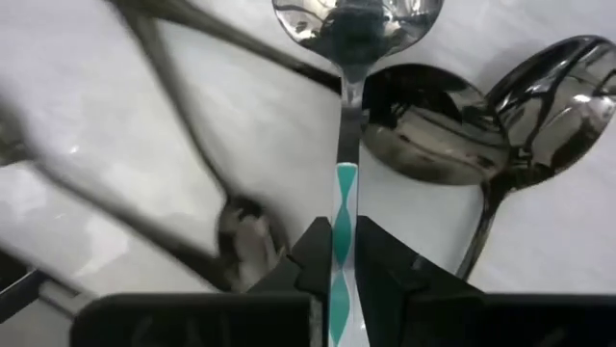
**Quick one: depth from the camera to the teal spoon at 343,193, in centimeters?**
9.6 cm

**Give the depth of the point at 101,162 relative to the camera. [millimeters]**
163 mm

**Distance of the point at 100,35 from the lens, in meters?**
0.136 m

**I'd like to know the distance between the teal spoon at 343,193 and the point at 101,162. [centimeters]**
13.8 cm

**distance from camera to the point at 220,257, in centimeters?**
15.9 cm

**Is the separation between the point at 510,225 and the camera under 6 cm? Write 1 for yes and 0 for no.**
0

